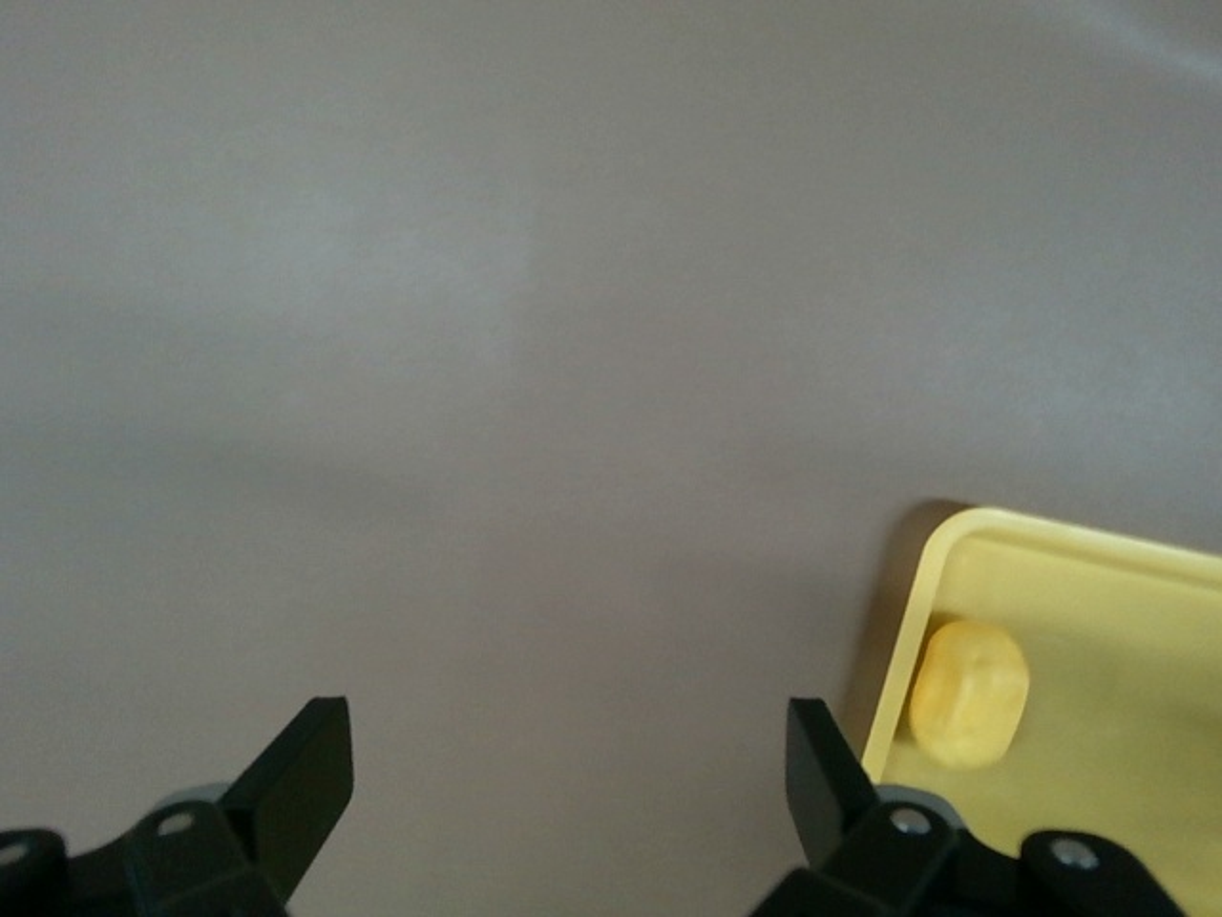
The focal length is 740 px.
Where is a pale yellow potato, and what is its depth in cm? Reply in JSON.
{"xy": [974, 679], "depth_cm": 43.9}
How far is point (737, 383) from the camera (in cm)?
46.1
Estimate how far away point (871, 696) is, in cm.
47.9
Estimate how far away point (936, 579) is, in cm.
45.4
